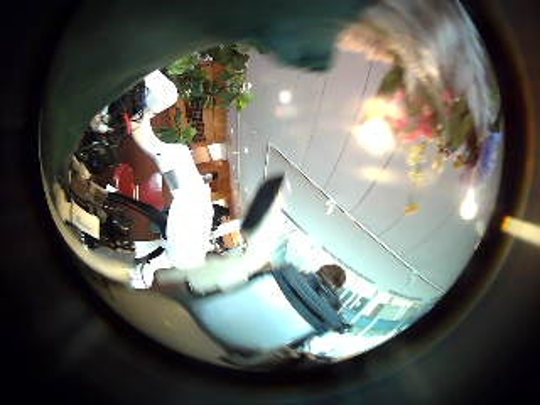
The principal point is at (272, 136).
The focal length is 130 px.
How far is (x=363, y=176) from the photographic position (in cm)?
128.0

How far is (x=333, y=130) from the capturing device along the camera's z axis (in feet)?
5.288

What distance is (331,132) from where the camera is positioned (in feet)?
5.384

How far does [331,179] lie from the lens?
1709 mm

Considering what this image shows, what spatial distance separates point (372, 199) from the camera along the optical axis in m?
1.185

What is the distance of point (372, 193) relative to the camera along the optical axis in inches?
46.72

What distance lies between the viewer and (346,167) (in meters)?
1.486

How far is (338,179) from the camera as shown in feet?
5.292

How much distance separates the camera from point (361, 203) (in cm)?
129.9
